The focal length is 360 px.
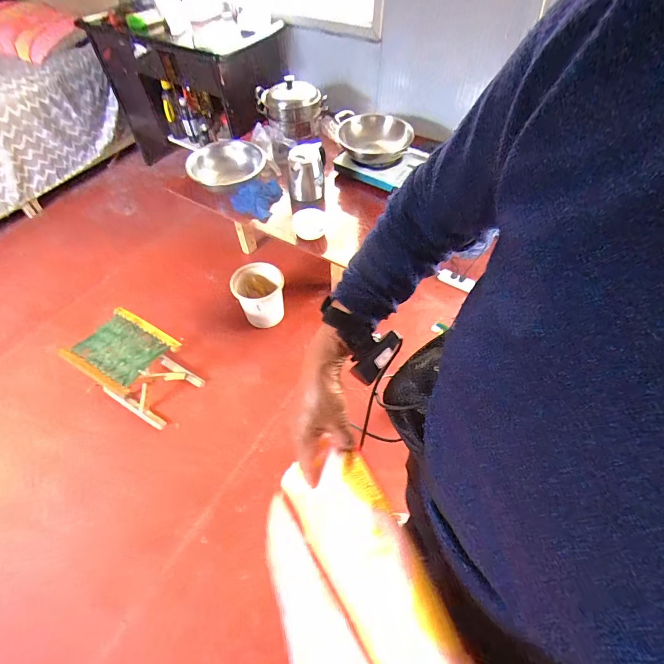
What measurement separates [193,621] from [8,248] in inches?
70.94

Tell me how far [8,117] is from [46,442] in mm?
1434

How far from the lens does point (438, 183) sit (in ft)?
1.006

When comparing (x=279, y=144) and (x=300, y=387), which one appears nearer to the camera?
(x=300, y=387)

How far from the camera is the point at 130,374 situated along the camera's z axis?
1069 mm

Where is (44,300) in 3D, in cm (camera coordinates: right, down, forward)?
(-126.4, -13.7, 156.9)

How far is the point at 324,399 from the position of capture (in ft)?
1.288

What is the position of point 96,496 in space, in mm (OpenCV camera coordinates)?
(-761, 531, 1153)

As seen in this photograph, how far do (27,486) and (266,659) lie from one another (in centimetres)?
92.8

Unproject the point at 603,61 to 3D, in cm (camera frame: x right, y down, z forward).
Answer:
(17.0, -17.0, 22.4)

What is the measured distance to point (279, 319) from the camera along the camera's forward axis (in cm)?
149.1

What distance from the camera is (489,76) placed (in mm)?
1847

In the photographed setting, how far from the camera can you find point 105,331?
1173 mm

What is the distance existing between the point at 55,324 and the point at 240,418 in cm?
81.7

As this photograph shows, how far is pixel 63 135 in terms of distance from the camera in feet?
5.868

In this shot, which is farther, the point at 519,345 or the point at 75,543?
the point at 75,543

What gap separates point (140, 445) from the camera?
4.097 ft

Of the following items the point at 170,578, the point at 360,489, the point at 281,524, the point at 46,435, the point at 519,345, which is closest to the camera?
the point at 519,345

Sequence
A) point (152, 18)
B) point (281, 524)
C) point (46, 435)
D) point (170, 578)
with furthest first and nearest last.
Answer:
point (152, 18) > point (46, 435) > point (170, 578) > point (281, 524)

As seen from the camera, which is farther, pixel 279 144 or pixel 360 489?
pixel 279 144

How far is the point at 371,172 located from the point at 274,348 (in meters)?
0.797

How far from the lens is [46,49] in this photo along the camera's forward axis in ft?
5.338

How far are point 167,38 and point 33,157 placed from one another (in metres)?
0.885
